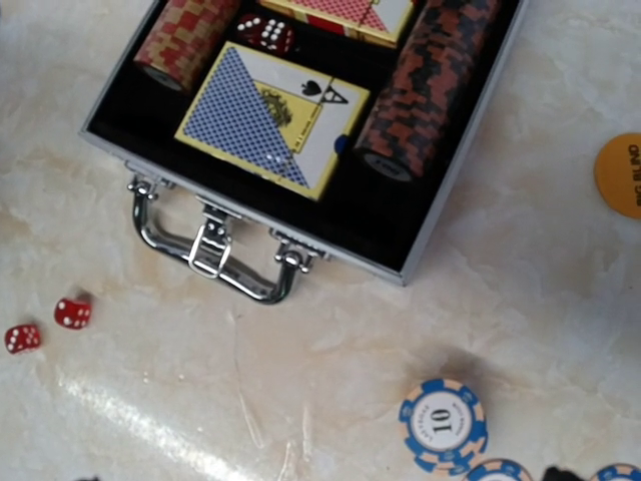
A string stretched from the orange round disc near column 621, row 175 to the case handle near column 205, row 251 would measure 231 mm.
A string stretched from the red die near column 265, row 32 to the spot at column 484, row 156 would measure 142 mm.
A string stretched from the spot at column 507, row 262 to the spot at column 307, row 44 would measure 166 mm.
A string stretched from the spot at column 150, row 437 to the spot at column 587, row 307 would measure 252 mm.
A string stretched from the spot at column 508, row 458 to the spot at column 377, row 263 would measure 124 mm.
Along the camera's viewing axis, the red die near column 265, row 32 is 282 mm out.
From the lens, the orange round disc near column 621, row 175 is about 254 mm away.
